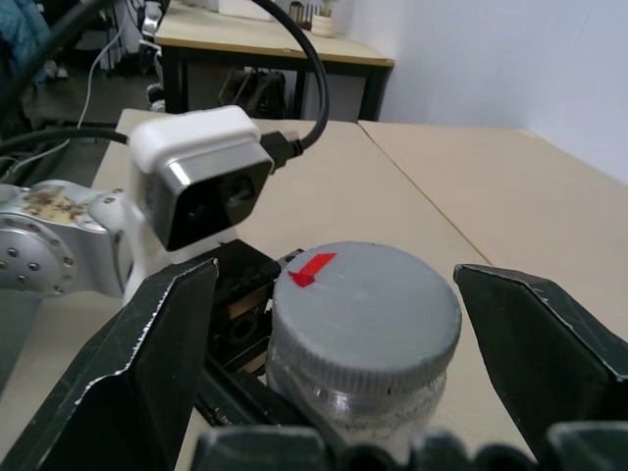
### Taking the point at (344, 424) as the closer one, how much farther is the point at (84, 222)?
12.0 cm.

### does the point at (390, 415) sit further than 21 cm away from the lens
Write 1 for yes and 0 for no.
0

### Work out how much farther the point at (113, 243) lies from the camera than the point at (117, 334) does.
13.9 cm.

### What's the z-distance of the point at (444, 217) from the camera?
47.0 cm.

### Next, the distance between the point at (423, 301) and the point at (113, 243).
17.2 cm.

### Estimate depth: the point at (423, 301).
8.9 cm.

